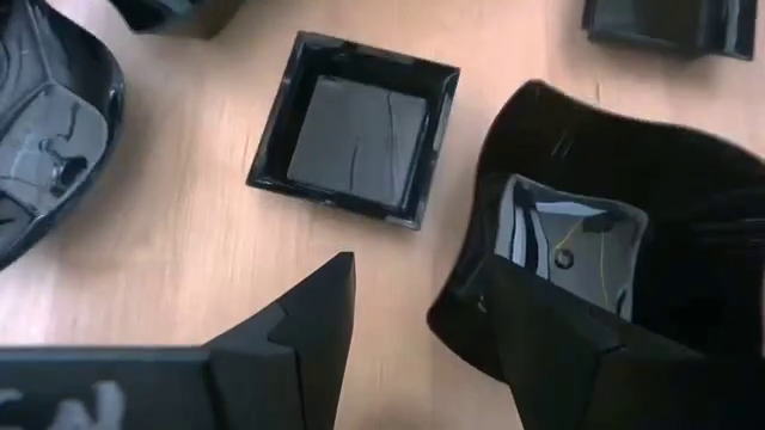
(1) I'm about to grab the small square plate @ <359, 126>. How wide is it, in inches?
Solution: Probably around 2.5 inches.
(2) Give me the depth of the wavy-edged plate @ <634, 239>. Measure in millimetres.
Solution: Roughly 135 millimetres from the viewpoint.
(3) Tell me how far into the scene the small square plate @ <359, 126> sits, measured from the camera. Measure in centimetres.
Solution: Close to 15.0 centimetres.
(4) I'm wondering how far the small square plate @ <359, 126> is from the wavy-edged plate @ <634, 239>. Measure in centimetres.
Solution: ~10.7 centimetres
